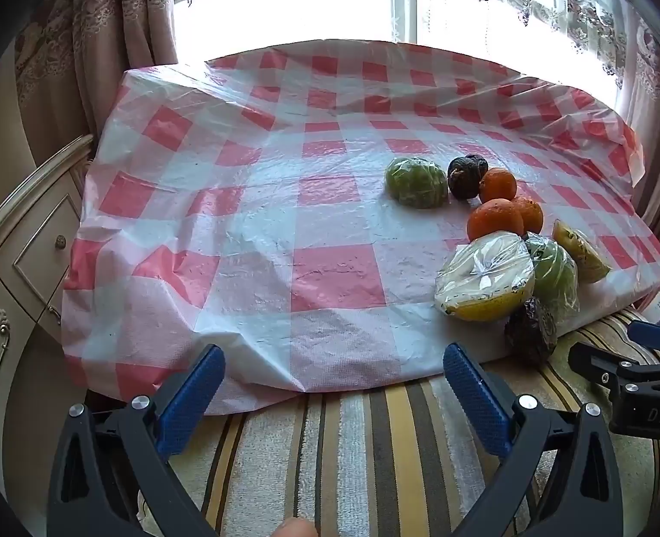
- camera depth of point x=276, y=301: 15.9 cm
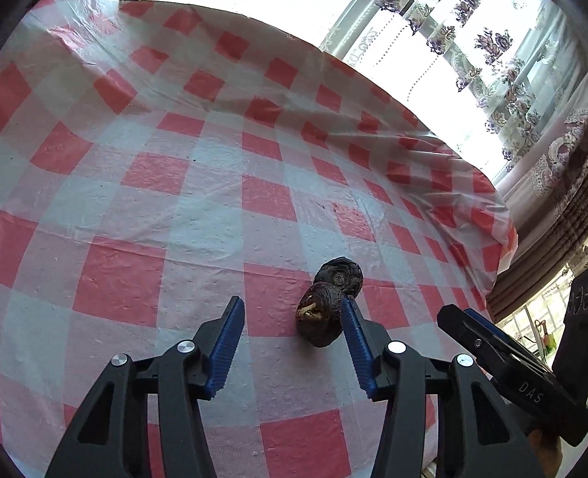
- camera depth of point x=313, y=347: 15.2 cm
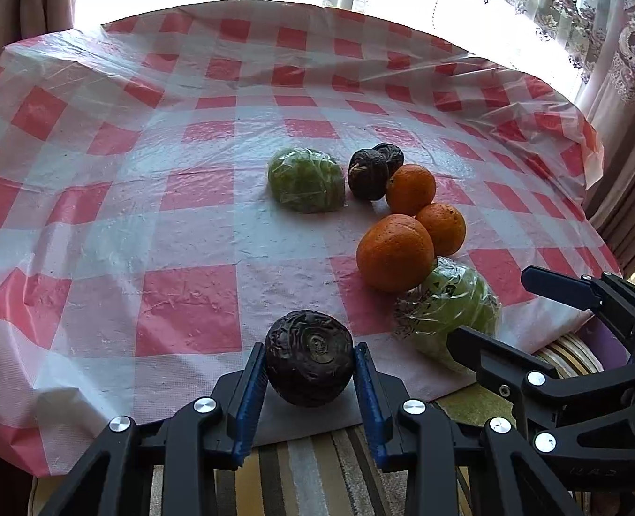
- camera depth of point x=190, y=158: 23.8 cm
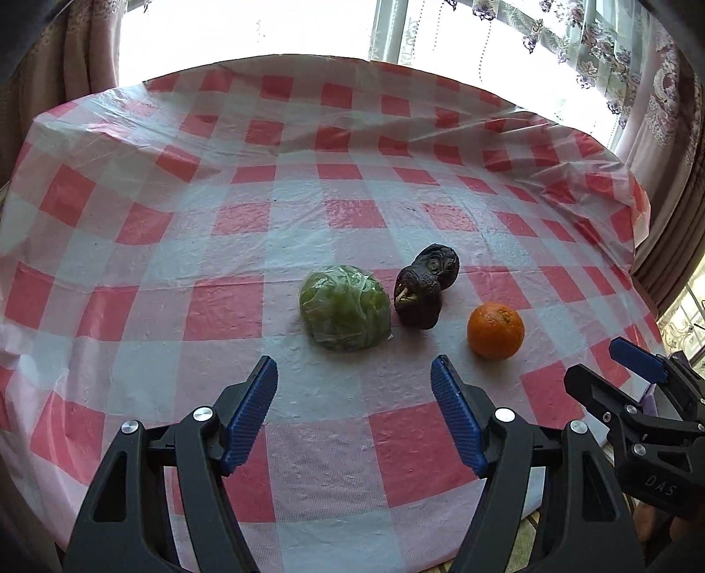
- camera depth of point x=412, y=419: 14.0 cm
